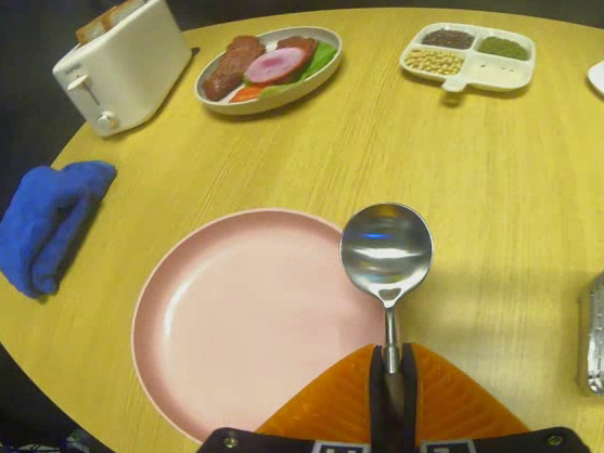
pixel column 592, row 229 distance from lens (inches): 7.9
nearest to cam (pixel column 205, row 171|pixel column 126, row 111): pixel column 205, row 171
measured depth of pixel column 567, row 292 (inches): 7.3
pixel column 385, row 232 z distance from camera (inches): 6.1
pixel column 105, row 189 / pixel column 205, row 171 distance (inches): 6.3
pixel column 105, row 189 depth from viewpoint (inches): 15.6
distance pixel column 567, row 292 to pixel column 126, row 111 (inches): 21.3
